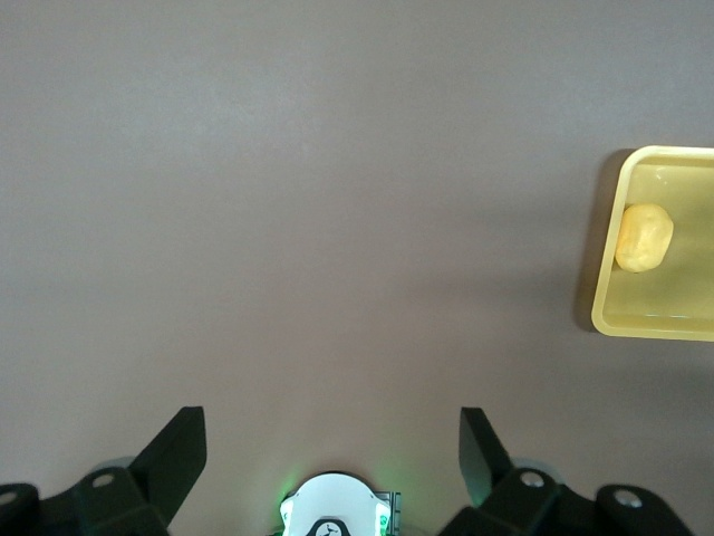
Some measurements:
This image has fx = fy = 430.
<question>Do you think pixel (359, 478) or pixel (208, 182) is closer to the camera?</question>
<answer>Pixel (208, 182).</answer>
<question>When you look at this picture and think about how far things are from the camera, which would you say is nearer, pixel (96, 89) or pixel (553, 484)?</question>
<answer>Pixel (553, 484).</answer>
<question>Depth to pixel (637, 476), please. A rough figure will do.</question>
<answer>698 mm.</answer>
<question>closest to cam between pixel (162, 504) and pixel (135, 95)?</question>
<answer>Pixel (162, 504).</answer>
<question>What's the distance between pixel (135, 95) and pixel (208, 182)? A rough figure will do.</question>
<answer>148 mm.</answer>
